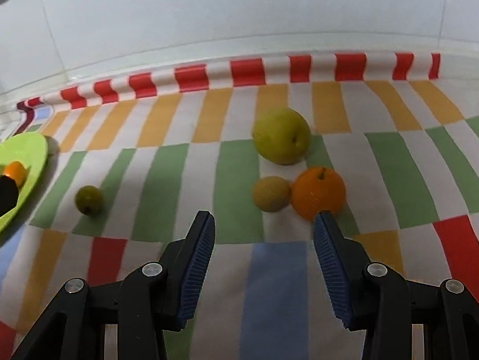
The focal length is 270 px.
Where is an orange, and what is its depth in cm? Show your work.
Pixel: (317, 190)
Endpoints: (291, 200), (344, 186)
Size in the image = √((344 − 291)² + (200 − 186)²) = 55 px
Physical size ≈ 3.9 cm
Distance = focal length × physical size ÷ size in the image = 270 × 3.9 ÷ 55 = 19.1 cm
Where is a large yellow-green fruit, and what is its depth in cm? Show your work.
Pixel: (281, 131)
Endpoints: (252, 136), (310, 136)
Size in the image = 310 − 252 = 58 px
Physical size ≈ 4.9 cm
Distance = focal length × physical size ÷ size in the image = 270 × 4.9 ÷ 58 = 22.8 cm
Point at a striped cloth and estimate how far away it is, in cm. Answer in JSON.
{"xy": [441, 202], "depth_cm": 19.3}
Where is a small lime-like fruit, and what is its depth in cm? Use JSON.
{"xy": [88, 198], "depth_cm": 20.2}
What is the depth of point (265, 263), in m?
0.17
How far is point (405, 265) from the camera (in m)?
0.16
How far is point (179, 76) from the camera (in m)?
0.34
